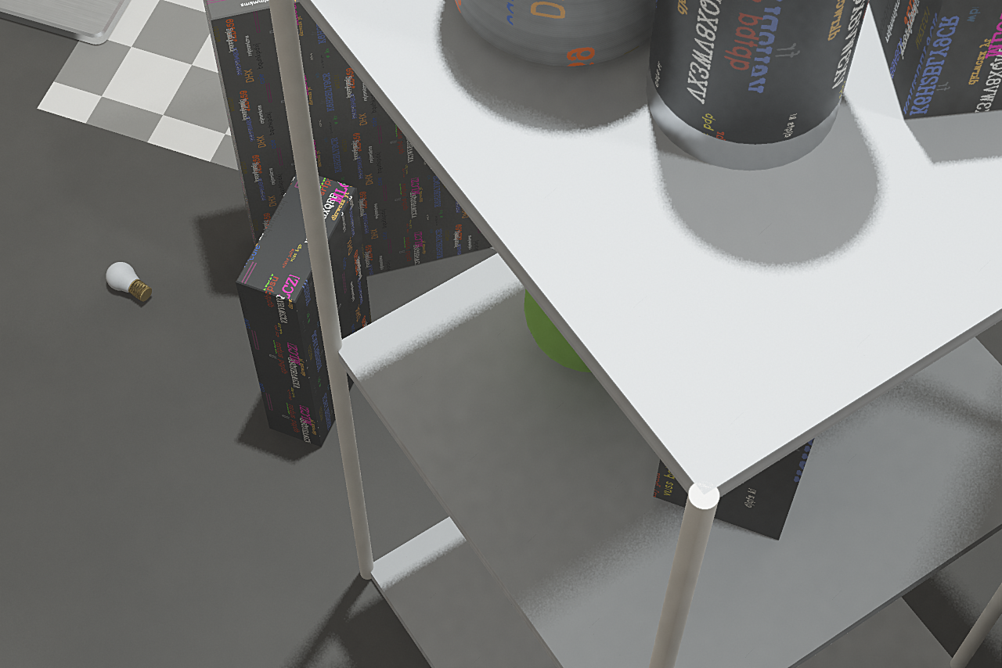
- Order the box near (294,310) and the bulb near (127,281) by distance to the camera: which is closest?
= box
- Order the surface at (318,328) and the surface at (336,377) by distance to the camera: which is closest?
= surface at (336,377)
- Order the surface at (127,468) and the surface at (568,507) by distance to the camera: which is closest?
= surface at (568,507)
- Order the surface at (525,637) and the surface at (204,55) by distance to the camera: which is closest?
= surface at (525,637)
- Checking: how far is the surface at (404,210) from my camera right now (mm)? No need to be exact. Just the number.
= 1211
